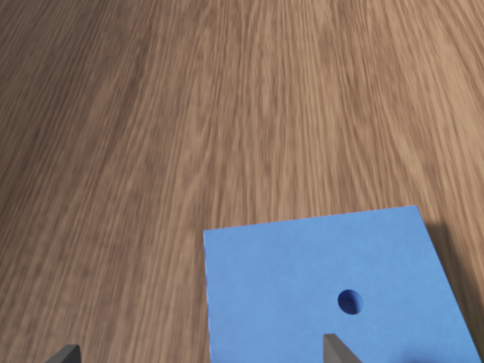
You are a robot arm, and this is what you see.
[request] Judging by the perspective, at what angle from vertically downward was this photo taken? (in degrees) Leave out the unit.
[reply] 34
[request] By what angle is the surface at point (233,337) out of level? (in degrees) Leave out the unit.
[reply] 0
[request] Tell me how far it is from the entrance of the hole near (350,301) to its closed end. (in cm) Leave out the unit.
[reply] 1.3
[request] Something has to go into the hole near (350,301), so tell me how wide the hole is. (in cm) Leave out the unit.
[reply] 1.0
